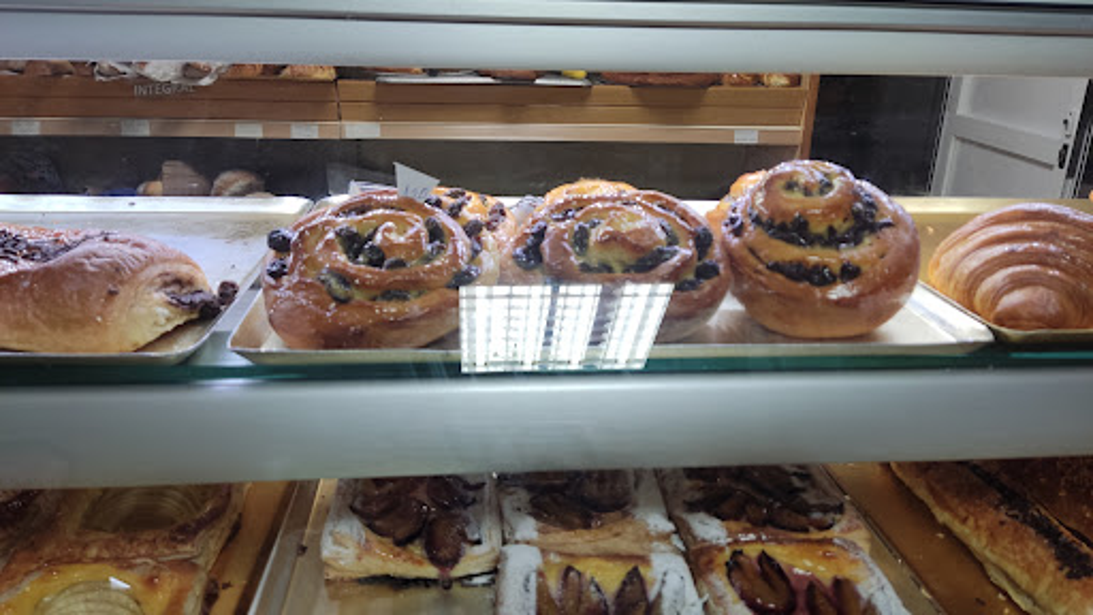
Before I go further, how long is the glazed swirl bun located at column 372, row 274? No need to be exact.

12 cm.

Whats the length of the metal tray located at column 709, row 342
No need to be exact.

40 cm.

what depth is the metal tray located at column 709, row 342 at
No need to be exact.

56 cm.

